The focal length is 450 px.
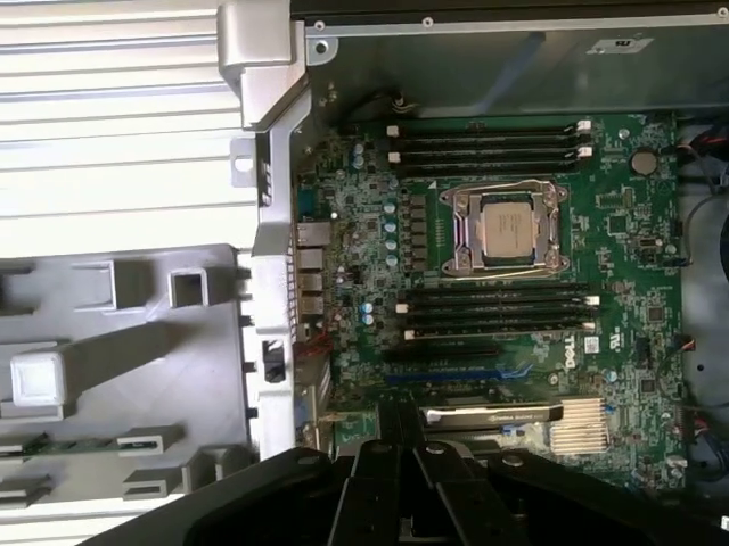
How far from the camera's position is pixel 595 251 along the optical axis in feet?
1.17

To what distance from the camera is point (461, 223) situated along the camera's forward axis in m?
0.35

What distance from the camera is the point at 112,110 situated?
37.8cm

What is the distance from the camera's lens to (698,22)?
0.21 m

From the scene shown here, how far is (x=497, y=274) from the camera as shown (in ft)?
1.16

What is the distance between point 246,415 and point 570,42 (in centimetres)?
35.0

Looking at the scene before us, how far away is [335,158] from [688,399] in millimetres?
344

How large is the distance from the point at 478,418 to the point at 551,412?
1.88 inches

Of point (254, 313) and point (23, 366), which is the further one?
point (23, 366)

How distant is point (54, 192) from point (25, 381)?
212 mm

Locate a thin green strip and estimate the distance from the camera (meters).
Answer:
[51, 444], 0.370 meters

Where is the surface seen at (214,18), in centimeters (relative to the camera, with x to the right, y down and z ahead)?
(-12.5, -21.8, 37.2)

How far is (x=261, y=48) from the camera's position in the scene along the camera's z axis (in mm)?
207

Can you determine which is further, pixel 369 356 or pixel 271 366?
pixel 369 356

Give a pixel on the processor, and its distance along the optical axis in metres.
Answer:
(505,225), 0.350 metres

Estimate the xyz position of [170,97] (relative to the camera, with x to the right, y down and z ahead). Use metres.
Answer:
(-0.163, -0.153, 0.376)

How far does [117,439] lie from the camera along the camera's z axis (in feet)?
1.18

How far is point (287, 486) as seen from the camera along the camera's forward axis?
9.1 cm

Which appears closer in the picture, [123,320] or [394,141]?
[394,141]

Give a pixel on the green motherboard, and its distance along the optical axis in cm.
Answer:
(638, 262), 35.5 cm
